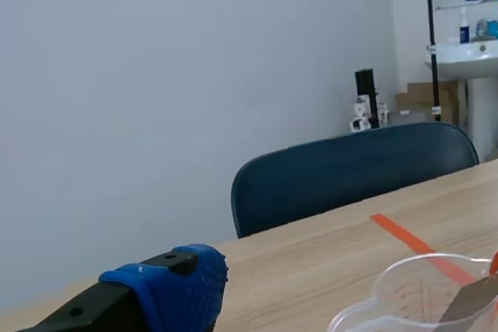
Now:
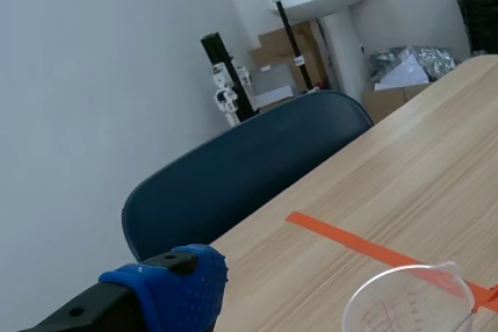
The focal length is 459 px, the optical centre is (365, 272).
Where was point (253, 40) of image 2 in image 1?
[402, 86]
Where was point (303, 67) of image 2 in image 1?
[438, 117]
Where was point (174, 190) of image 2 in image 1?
[285, 170]
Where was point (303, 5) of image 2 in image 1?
[456, 63]
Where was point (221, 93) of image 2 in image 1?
[357, 120]
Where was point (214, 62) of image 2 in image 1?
[360, 92]
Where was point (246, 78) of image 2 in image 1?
[384, 114]
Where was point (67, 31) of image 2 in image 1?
[250, 39]
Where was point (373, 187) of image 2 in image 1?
[457, 210]
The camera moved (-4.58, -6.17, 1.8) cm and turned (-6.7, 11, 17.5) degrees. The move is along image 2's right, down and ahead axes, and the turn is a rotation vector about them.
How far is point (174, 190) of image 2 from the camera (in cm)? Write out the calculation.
Same point in image 1: (285, 170)
Lens distortion: small
Corrected for the turn = (285, 170) rotated by (6.7, -11, -17.5) degrees = (148, 151)
Disparity in y = 151 − 190 = -39 px
Pixels from centre = 151 − 272 = -121 px
Depth = (focal length × move down − pixels from centre × move ahead) ÷ disparity = (459 × (-6.17) − (-121) × 1.8) ÷ (-39) = (-2832.03 − (-217.8)) ÷ (-39) = -2614.23 ÷ (-39) = 67.0 cm
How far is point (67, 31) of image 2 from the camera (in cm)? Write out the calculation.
Same point in image 1: (250, 39)
Lens distortion: small
Corrected for the turn = (250, 39) rotated by (6.7, -11, -17.5) degrees = (53, 11)
Disparity in y = 11 − 31 = -20 px
Pixels from centre = 11 − 272 = -261 px
Depth = (focal length × move down − pixels from centre × move ahead) ÷ disparity = (459 × (-6.17) − (-261) × 1.8) ÷ (-20) = (-2832.03 − (-469.8)) ÷ (-20) = -2362.23 ÷ (-20) = 118.1 cm
